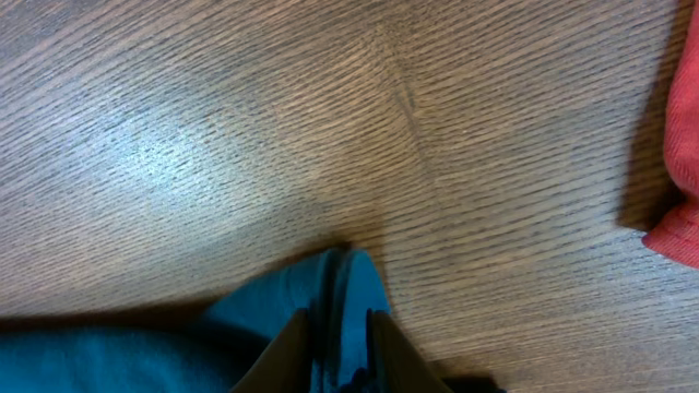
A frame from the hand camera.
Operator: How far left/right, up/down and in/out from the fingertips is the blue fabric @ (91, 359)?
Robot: Left 5.1 inches, down 3.1 inches, forward 2.1 inches
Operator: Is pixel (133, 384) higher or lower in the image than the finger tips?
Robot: Lower
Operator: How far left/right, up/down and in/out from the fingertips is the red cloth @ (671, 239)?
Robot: Right 4.1 inches, up 0.5 inches, forward 1.0 inches
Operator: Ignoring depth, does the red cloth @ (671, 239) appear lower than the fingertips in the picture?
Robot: No
